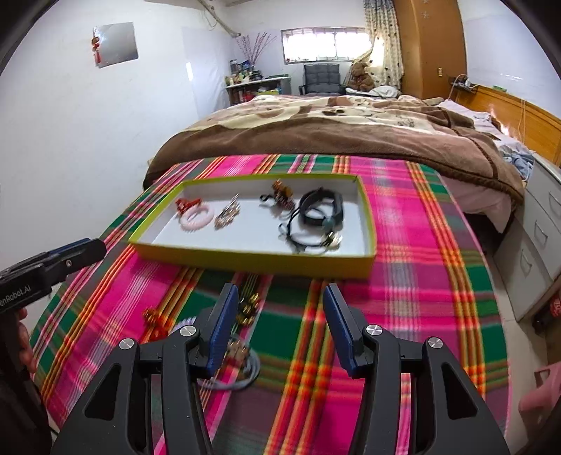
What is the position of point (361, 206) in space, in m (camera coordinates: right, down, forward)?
(0.100, -0.035, 0.247)

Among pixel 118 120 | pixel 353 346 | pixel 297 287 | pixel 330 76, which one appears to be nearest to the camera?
pixel 353 346

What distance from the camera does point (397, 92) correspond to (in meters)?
1.85

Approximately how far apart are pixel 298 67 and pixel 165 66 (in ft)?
5.69

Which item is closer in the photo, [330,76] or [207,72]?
[207,72]

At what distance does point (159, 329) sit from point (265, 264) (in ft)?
0.40

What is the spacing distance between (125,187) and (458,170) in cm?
189.0

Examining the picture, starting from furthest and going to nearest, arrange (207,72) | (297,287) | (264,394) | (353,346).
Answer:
1. (207,72)
2. (297,287)
3. (264,394)
4. (353,346)

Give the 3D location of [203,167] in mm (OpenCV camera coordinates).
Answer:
(-171, -155, 452)

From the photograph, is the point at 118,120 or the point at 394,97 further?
the point at 394,97

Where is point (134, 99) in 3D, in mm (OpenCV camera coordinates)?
(-1096, -1030, 1113)

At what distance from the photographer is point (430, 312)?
0.485ft

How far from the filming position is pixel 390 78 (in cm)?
186.9

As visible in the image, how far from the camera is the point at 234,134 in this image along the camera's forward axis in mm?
795

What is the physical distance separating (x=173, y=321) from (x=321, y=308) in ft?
0.45

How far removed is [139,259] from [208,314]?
0.22 meters

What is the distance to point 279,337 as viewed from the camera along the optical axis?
159 mm

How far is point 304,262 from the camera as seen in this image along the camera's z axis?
0.18 metres

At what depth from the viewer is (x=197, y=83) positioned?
1734 millimetres

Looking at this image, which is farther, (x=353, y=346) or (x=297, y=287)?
(x=297, y=287)

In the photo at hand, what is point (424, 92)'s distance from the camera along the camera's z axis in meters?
1.36

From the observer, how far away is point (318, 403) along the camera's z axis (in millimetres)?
114

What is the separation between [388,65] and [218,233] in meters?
2.92
